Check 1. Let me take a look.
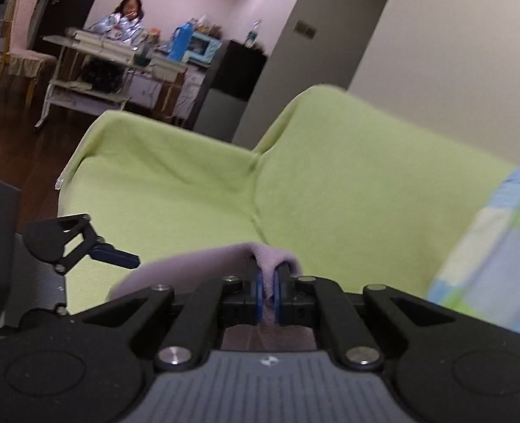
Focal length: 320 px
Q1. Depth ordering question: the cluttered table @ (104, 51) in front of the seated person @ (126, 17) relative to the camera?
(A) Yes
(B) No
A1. A

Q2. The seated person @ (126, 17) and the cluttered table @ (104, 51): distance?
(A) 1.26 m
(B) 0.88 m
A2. B

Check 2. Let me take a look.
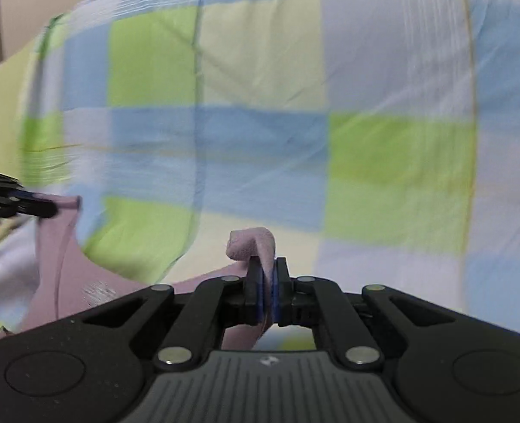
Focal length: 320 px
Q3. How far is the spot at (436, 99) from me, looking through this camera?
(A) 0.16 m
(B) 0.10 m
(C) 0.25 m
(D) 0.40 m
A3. C

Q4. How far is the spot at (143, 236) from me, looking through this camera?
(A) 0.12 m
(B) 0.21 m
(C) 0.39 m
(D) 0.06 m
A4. C

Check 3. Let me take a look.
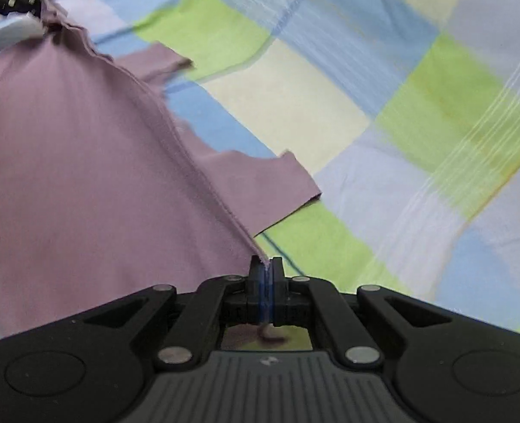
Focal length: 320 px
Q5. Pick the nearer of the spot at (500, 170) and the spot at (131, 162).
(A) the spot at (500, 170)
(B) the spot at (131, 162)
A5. B

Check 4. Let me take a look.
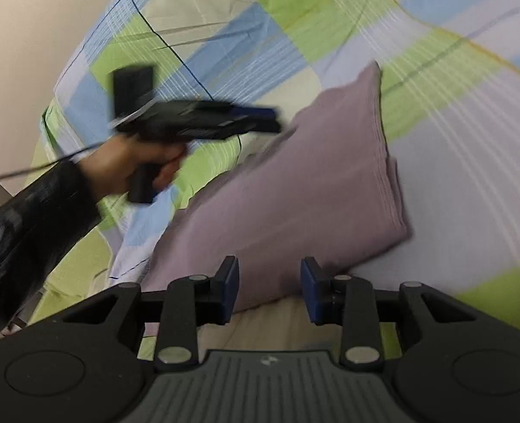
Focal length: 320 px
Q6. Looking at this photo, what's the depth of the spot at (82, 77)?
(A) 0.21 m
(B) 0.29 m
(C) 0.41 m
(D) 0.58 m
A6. D

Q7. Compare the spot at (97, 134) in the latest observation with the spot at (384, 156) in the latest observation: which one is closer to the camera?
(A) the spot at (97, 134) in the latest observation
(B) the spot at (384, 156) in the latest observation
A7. B

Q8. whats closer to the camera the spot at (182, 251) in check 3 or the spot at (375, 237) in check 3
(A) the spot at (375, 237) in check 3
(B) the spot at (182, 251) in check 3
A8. B

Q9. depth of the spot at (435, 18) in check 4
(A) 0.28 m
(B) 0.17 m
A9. A

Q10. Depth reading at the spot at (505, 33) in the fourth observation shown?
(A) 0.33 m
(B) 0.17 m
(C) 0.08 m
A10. B

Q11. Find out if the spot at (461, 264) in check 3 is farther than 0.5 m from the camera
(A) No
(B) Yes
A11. A

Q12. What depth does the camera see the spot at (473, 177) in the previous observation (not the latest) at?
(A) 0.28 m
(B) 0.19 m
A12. A

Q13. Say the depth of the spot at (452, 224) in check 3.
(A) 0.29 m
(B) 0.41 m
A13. A

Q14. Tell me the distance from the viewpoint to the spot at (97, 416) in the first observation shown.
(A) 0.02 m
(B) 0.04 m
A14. B

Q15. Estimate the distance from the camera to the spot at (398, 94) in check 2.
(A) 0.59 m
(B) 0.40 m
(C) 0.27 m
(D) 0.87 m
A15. C

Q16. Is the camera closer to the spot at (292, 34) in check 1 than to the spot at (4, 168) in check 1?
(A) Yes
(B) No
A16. B

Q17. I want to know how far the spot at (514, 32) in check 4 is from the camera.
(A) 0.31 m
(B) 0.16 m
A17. B

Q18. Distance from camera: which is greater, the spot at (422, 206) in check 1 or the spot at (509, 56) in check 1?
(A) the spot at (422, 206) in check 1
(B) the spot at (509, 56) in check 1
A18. B

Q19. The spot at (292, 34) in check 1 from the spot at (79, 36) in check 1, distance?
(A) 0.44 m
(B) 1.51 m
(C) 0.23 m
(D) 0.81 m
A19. B

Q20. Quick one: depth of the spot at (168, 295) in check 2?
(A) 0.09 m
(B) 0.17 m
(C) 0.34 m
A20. A

